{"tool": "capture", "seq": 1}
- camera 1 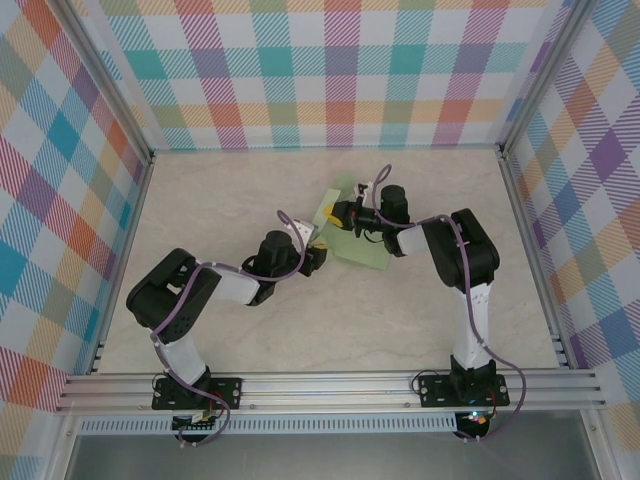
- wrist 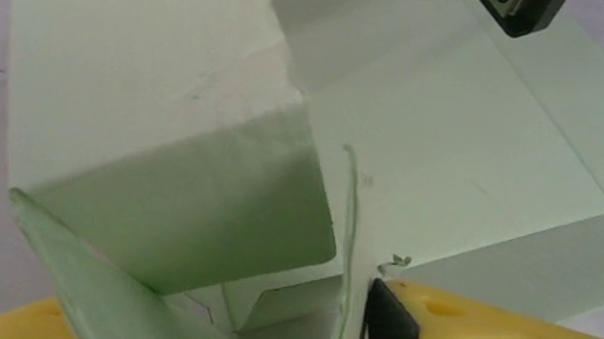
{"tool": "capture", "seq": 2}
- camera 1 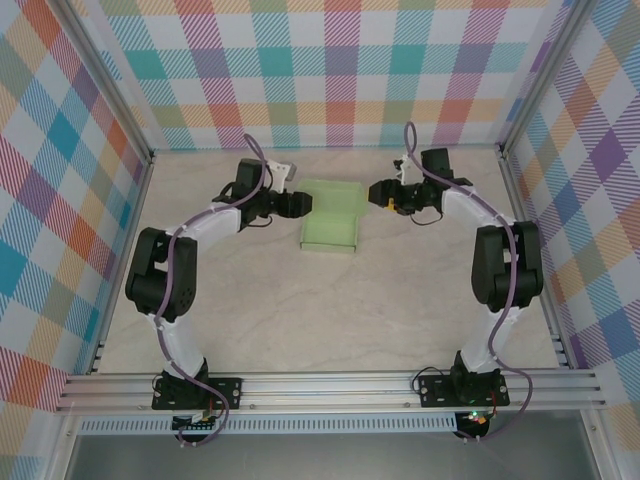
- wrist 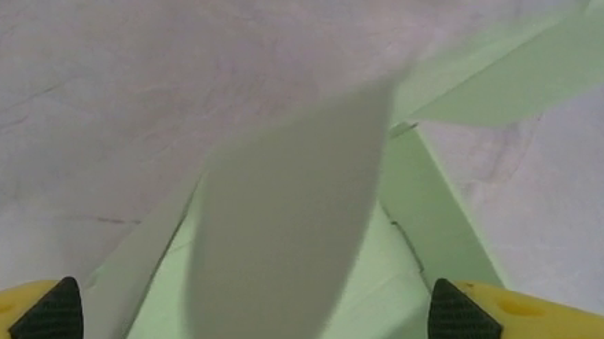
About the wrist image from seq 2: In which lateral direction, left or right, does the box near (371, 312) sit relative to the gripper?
Right.
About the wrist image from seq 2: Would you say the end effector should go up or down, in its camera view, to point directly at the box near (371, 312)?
Down.
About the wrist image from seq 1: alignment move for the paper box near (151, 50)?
0.014 m to the left, 0.047 m up.
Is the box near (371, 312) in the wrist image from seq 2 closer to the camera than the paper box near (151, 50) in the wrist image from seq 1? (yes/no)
No.
